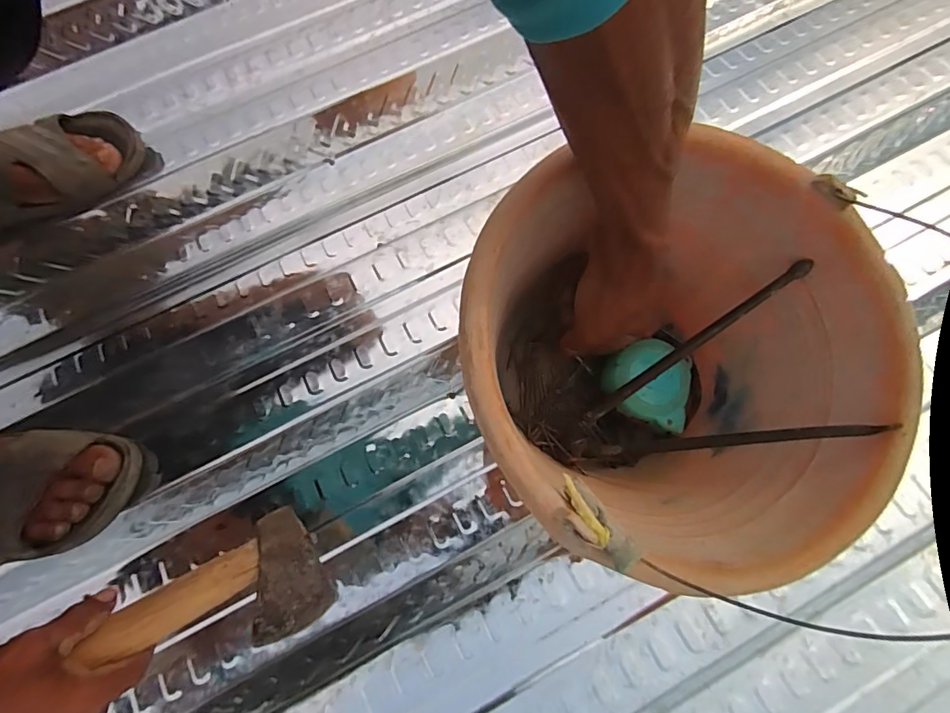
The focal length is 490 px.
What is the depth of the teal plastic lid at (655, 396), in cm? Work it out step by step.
Edges: (659, 338), (659, 430)
Actual size ≈ 8.1 cm
Size in pixels = 430 - 338 = 92 px
Depth = focal length × actual size / size in pixels = 490 × 8.1 / 92 = 43.1 cm
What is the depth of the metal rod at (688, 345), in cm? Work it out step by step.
Edges: (586, 421), (812, 261)
Actual size ≈ 21.4 cm
Size in pixels = √((812 - 586)² + (421 - 261)²) = 277 px
Depth = focal length × actual size / size in pixels = 490 × 21.4 / 277 = 37.9 cm
